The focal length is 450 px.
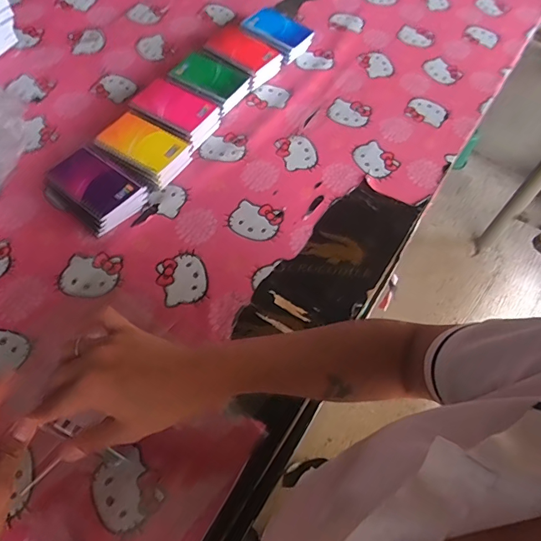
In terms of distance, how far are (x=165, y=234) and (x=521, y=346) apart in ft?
1.702

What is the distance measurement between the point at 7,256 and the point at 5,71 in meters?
0.462

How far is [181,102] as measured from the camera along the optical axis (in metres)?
0.781

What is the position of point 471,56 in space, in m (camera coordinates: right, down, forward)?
(0.464, -0.492, 1.025)

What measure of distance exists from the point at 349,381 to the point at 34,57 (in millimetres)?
896

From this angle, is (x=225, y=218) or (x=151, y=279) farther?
(x=225, y=218)

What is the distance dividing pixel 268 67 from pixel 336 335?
662 mm

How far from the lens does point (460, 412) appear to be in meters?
0.276

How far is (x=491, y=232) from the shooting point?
1888 mm

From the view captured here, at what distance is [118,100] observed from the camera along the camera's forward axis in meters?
0.852

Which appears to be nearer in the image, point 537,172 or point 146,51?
point 146,51

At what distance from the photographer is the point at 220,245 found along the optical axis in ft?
2.247

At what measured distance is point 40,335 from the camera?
59.8cm

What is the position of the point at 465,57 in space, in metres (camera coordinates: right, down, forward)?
(0.445, -0.484, 1.014)

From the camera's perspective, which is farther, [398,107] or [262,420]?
[398,107]

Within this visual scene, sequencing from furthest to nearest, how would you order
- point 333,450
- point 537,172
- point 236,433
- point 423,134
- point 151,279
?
1. point 537,172
2. point 333,450
3. point 423,134
4. point 151,279
5. point 236,433

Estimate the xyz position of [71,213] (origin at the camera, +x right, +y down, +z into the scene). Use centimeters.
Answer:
(-31.0, -8.9, 69.3)

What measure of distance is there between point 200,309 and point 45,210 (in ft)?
0.998

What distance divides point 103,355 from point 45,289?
343 mm

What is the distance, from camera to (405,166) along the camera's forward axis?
0.812m

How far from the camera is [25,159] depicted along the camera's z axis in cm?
75.1

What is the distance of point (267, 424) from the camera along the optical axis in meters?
0.547

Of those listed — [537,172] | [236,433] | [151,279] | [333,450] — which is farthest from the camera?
[537,172]
